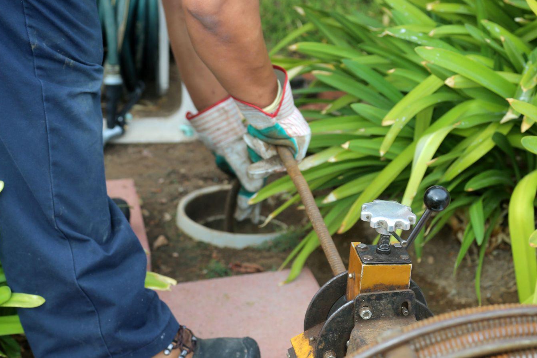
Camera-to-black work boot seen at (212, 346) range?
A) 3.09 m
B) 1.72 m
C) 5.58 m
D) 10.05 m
B) 1.72 m

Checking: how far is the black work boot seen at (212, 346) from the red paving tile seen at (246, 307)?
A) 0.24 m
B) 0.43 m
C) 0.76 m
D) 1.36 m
A) 0.24 m

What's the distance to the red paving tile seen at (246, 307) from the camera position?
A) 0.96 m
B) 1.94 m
B) 1.94 m

